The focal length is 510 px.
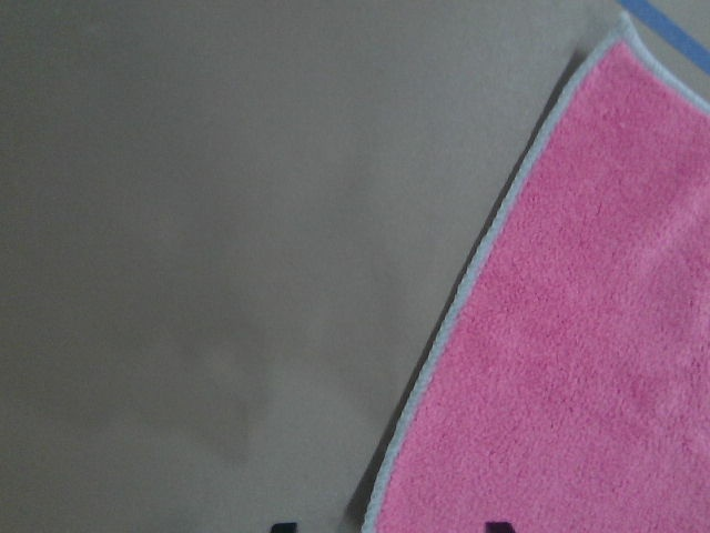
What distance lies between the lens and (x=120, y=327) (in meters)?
0.178

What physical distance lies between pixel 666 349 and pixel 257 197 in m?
0.195

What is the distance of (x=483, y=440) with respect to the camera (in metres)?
0.212

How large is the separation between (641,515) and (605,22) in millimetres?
221

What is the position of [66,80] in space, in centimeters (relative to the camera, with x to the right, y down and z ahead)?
(-9.7, -6.3, 17.1)

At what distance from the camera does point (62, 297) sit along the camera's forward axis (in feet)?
0.567

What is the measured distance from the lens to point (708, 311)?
0.241m

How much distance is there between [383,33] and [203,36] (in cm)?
6.7

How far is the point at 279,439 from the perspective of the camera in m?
0.193

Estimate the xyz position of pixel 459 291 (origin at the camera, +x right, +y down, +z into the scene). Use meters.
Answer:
(0.043, 0.009, 0.210)

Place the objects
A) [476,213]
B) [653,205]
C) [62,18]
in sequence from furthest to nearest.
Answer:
[653,205], [476,213], [62,18]

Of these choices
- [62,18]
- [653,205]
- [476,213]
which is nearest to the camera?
[62,18]

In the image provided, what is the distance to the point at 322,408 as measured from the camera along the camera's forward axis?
197 mm

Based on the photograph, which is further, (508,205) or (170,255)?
(508,205)

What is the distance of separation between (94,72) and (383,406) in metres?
0.159

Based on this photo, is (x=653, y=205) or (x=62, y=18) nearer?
(x=62, y=18)

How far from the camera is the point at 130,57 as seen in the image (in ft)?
0.579

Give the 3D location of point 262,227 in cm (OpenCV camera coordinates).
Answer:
(-3.4, -1.5, 19.0)

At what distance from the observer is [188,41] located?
7.13 inches

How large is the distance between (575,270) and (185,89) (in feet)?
0.569

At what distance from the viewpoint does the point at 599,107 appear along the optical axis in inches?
8.88

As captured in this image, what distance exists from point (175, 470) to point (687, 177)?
0.827 feet

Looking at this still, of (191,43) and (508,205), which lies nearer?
(191,43)
